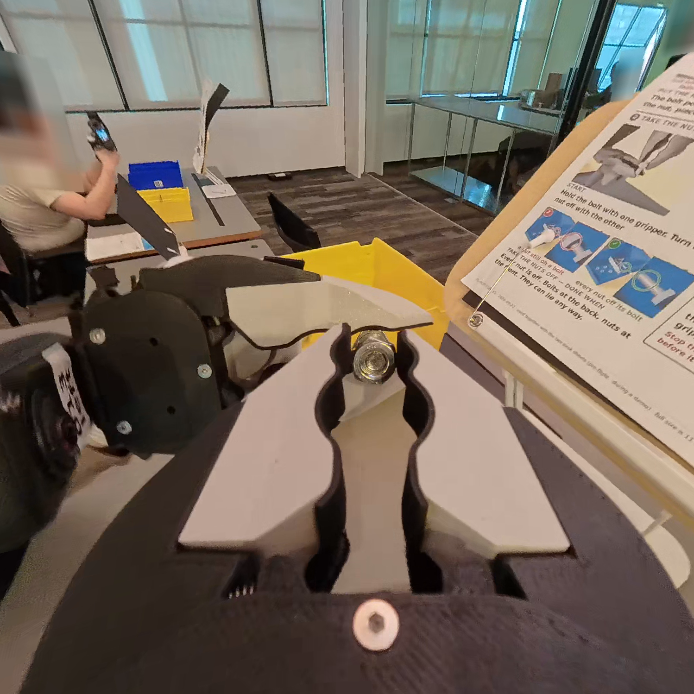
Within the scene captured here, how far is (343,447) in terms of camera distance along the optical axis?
1.354ft

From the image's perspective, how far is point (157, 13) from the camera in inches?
158.02

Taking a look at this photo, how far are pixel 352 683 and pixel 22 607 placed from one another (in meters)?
0.397

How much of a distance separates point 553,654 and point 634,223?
1.003 feet

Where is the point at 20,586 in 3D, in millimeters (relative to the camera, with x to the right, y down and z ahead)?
(-262, 196, 313)

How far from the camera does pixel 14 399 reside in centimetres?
9.5

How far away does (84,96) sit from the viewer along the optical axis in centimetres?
412.9

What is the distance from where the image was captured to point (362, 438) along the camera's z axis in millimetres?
421

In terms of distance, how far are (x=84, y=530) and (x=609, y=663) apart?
0.429 meters

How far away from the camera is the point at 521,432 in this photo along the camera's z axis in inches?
3.24

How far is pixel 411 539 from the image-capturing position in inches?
12.72

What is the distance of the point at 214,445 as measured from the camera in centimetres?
8.3

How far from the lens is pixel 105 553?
6.3cm

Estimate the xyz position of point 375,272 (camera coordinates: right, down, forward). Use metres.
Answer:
(0.052, -0.119, 0.621)

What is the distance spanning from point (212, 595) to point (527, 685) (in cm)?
4.4

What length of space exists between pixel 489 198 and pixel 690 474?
15.947ft

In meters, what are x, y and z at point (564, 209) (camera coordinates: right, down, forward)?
(0.178, -0.111, 0.297)

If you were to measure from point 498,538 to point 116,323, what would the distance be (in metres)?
0.160
